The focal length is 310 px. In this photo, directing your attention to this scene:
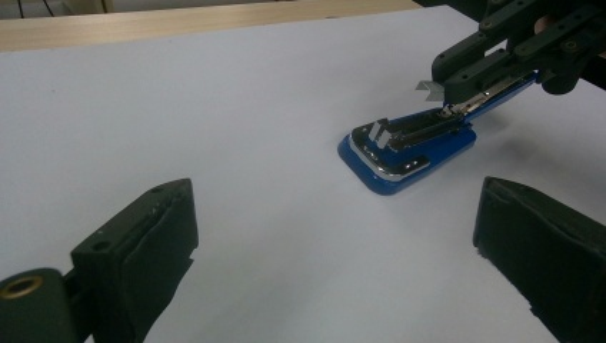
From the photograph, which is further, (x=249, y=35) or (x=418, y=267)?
(x=249, y=35)

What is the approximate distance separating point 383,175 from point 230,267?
0.118 meters

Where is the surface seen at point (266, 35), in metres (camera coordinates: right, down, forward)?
(-0.041, -0.152, 0.344)

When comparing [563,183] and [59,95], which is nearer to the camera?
[59,95]

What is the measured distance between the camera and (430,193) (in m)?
0.233

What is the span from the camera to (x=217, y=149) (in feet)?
0.715

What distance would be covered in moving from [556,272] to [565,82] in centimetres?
25.9

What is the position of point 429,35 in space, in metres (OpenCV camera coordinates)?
(0.184, -0.199, 0.450)

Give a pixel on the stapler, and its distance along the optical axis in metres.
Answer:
(399, 146), 0.220 metres

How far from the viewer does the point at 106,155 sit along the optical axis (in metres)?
0.195

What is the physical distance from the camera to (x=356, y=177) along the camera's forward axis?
22.8 cm

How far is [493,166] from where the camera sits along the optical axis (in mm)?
273

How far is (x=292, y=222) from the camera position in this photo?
192 mm

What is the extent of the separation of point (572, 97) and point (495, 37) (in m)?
0.301

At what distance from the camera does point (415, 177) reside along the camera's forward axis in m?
0.229

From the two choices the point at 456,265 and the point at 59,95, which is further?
the point at 59,95

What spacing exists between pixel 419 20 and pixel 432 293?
17.42 inches

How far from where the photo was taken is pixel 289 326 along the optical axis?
0.498 ft
